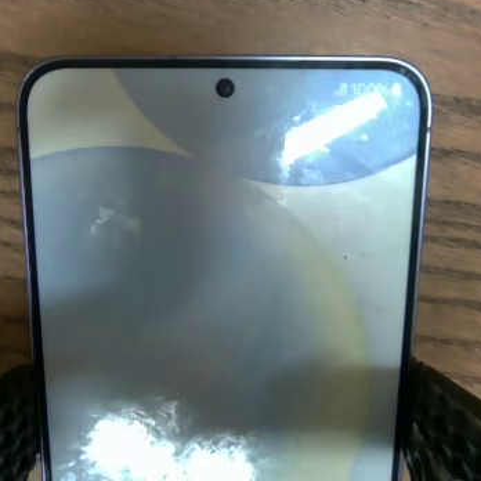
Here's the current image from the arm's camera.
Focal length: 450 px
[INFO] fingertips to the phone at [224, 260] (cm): 3
